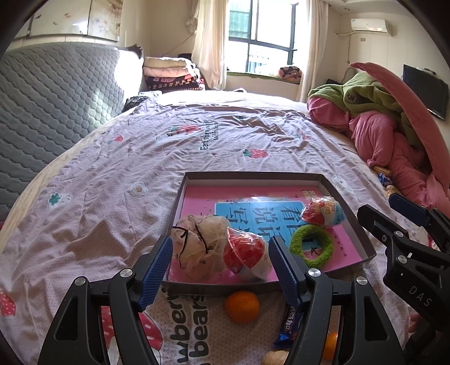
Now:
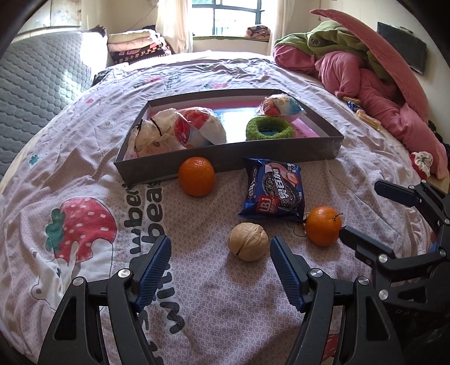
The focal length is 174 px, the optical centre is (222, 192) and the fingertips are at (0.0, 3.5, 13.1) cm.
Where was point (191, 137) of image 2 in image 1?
[242, 272]
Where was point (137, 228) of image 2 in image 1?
[183, 342]
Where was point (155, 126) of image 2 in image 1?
[201, 240]
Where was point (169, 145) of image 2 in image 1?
[215, 262]
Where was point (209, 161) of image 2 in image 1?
[255, 295]
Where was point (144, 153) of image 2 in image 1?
[190, 272]
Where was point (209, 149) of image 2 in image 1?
[257, 285]
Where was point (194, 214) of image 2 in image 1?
[235, 337]
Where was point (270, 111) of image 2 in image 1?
[314, 220]
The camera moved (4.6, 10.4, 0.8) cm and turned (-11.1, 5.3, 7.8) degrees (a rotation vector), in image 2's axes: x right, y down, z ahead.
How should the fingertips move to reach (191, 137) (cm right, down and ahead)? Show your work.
Match in image 1: (242, 272)
Lens distortion: too large to triangulate
Depth ~ 17.2 cm
Right of the camera ~ -3.2 cm
Down from the camera ~ -5.7 cm
From the fingertips = (right, down, depth) - fingertips = (-3.2, -5.7, 17.2) - (0.0, 3.5, 13.1) = (-3.2, -9.2, 4.1) cm
Is that point where the fingertips would close? no
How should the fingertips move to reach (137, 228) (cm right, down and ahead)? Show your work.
Match in image 1: (183, 342)
Lens distortion: too large to triangulate
Depth ~ 14.9 cm
Right of the camera ~ -8.1 cm
Down from the camera ~ 3.4 cm
From the fingertips = (right, down, depth) - fingertips = (-8.1, 3.4, 14.9) - (0.0, 3.5, 13.1) = (-8.1, -0.1, 1.8) cm
Is that point where the fingertips would close? no
